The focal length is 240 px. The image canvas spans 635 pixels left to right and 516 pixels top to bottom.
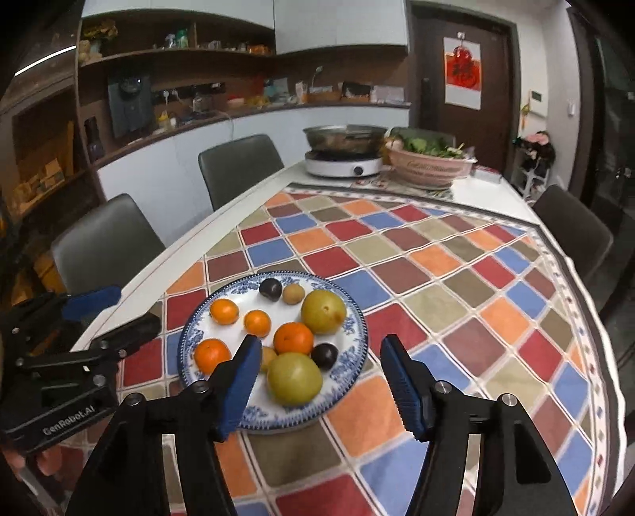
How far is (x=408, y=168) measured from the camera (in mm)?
575

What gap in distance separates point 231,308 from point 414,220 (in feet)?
1.26

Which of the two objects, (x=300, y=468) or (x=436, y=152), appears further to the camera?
(x=436, y=152)

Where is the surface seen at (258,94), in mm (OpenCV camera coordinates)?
(-559, -1599, 1702)

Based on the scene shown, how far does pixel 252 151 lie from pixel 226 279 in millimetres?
695

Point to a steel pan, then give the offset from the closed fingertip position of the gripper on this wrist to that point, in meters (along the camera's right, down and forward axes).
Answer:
[345,139], offset (0.064, -0.396, 0.458)

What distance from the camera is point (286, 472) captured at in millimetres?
154

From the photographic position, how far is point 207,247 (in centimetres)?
43.5

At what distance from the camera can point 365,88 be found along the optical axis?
1.52m

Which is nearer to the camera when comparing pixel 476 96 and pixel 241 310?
pixel 241 310

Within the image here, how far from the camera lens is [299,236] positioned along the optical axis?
438 millimetres

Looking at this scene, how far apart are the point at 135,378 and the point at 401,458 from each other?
0.31 meters

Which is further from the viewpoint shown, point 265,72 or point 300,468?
point 265,72

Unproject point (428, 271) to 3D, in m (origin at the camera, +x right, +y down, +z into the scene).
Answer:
(0.160, -0.004, 0.344)

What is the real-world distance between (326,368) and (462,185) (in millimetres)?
733

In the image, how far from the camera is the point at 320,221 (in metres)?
0.48

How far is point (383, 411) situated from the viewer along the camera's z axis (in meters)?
0.19

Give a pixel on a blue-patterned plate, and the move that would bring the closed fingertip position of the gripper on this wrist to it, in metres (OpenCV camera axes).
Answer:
(353, 345), offset (0.032, 0.038, 0.113)

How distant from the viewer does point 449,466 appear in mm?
42
